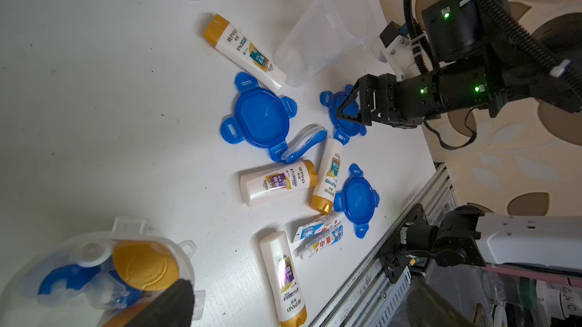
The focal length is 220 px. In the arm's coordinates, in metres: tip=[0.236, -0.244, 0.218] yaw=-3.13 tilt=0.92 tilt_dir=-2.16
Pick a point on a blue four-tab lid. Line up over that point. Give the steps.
Blue four-tab lid: pixel (357, 200)
Going straight down, the gripper lands at: (196, 250)
Error right in the image ≈ 0.268 m
Error up in the image ≈ 0.067 m
Image right, in the arm's axes = (cos(yaw), sin(yaw)) = (cos(-3.13), sin(-3.13)) = (-1.000, -0.012)
Image up, in the arm's axes = (-sin(yaw), cos(yaw)) = (0.012, -1.000)
Move = error right · image right + error up · image up = 0.268 · (-1.000, -0.012) + 0.067 · (0.012, -1.000) = (-0.267, -0.070) m
Goal = tip + move = (0.236, -0.244) + (-0.267, -0.070) = (-0.031, -0.314) m
Length of the move = √((-0.267)² + (-0.070)²) = 0.276 m
Lined up before the move (within 0.02 m)? 0.276 ≥ 0.02, so no
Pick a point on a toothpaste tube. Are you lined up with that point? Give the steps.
Toothpaste tube: pixel (330, 236)
Going straight down, the gripper lands at: (196, 250)
Error right in the image ≈ 0.194 m
Error up in the image ≈ 0.010 m
Image right, in the arm's axes = (cos(yaw), sin(yaw)) = (cos(-3.13), sin(-3.13)) = (-1.000, -0.012)
Image up, in the arm's axes = (-sin(yaw), cos(yaw)) = (0.012, -1.000)
Move = error right · image right + error up · image up = 0.194 · (-1.000, -0.012) + 0.010 · (0.012, -1.000) = (-0.194, -0.012) m
Goal = tip + move = (0.236, -0.244) + (-0.194, -0.012) = (0.042, -0.256) m
Length of the move = √((-0.194)² + (-0.012)²) = 0.194 m
Lined up (within 0.02 m)? 0.194 ≥ 0.02, so no
